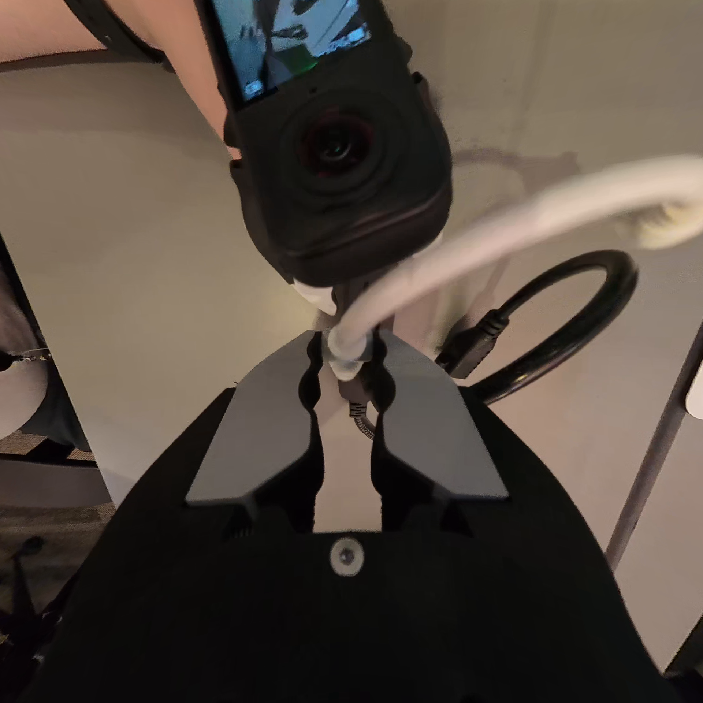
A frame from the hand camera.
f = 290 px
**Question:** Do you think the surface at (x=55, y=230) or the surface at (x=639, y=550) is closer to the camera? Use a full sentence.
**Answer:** From the camera's viewpoint, the closer of the surface at (x=55, y=230) and the surface at (x=639, y=550) is the surface at (x=55, y=230).

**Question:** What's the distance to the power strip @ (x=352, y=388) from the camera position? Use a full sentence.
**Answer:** The camera sees the power strip @ (x=352, y=388) at a depth of 258 millimetres.

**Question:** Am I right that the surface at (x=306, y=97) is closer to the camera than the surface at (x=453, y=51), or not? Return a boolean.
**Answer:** True

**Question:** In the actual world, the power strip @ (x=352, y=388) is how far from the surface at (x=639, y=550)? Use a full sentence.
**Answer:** The distance from the power strip @ (x=352, y=388) to the surface at (x=639, y=550) is 432 millimetres.

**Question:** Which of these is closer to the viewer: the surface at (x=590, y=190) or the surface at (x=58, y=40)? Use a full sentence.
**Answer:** Looking at the surface at (x=590, y=190) and the surface at (x=58, y=40), the camera sits closer to the surface at (x=590, y=190).

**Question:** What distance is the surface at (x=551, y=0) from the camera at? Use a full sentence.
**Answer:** The range from the camera to the surface at (x=551, y=0) is 183 millimetres.

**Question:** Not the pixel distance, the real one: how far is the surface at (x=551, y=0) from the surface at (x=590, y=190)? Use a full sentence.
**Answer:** The surface at (x=590, y=190) lies at a distance from the surface at (x=551, y=0) of about 225 millimetres.

